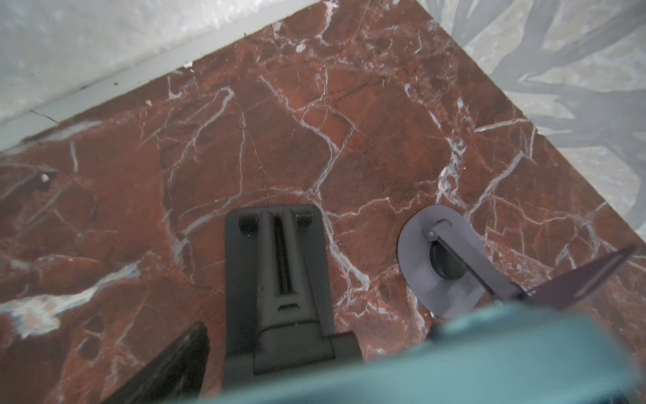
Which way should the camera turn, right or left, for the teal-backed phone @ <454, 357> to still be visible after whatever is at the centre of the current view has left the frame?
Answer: right
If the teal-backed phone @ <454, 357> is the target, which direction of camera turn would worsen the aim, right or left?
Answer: left
